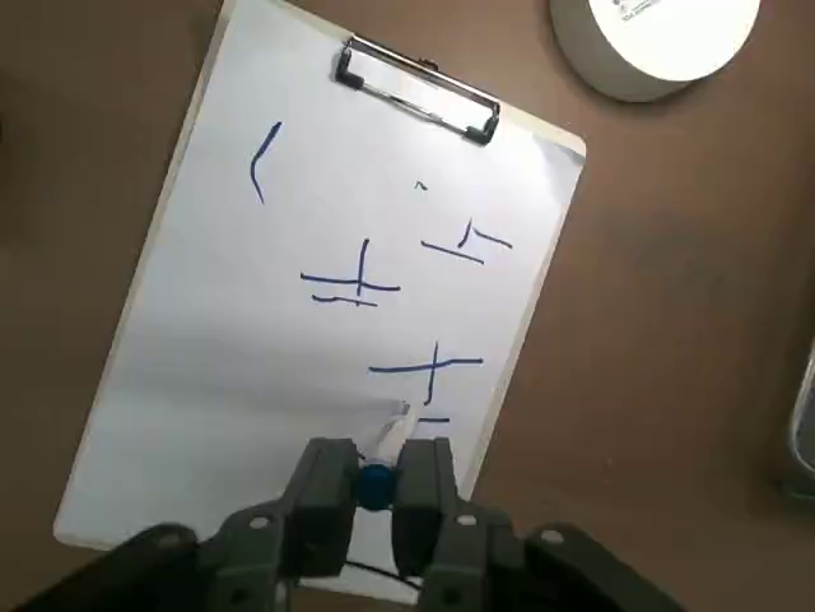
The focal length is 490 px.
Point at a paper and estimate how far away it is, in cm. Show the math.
Position in the image: (347, 258)
Endpoints: (144, 262), (504, 385)
Span in the image = √((504 - 144)² + (385 - 262)²) = 380 px
Actual span ≈ 21.6 cm
Distance = focal length · actual span / span in the image = 490 · 21.6 / 380 = 27.9 cm
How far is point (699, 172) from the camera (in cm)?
32.5
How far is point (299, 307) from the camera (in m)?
0.275
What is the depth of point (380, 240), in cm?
28.1
